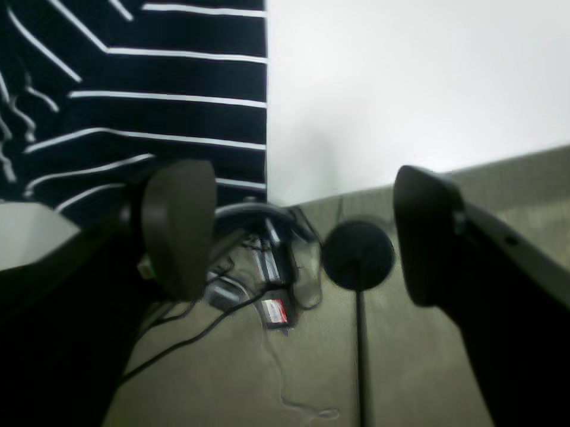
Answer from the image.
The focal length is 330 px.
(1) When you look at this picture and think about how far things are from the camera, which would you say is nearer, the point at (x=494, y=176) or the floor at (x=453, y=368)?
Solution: the point at (x=494, y=176)
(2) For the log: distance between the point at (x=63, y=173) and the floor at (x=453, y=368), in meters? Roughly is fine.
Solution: 1.14 meters
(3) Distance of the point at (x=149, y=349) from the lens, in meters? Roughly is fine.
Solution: 1.19 meters
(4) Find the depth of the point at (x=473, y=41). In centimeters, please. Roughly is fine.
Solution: 18 centimeters
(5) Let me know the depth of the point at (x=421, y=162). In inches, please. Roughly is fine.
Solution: 8 inches
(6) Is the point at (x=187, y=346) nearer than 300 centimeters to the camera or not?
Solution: yes
